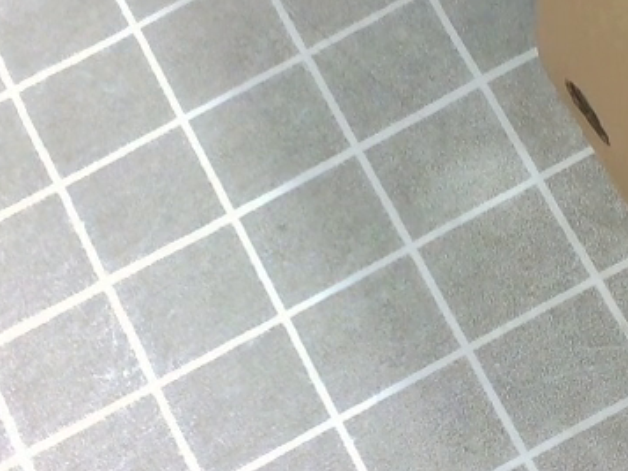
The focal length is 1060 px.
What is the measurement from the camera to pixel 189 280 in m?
0.367

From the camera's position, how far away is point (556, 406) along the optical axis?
0.334 meters

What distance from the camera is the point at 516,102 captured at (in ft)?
1.184

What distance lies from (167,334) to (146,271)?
2.4 centimetres

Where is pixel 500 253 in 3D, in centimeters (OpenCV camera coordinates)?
(6.2, 0.6, 34.9)

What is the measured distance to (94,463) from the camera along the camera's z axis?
35.8cm

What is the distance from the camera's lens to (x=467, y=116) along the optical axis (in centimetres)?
36.3

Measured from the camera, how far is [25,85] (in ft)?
1.296

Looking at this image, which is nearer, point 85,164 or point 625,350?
point 625,350

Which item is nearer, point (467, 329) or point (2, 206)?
point (467, 329)

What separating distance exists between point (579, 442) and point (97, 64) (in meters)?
0.213

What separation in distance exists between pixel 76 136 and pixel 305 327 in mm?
108

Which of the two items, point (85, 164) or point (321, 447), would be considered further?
point (85, 164)

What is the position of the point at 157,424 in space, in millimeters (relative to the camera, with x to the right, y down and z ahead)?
(-51, 63, 357)

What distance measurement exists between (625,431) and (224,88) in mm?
180

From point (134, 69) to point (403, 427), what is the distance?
159 millimetres

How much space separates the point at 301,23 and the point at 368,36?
24 millimetres

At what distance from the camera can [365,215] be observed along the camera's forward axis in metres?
0.361

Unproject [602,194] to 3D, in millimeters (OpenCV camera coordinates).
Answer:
(95, -14, 348)

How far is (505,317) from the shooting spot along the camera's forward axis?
344 mm

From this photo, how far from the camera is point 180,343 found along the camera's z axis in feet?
1.188
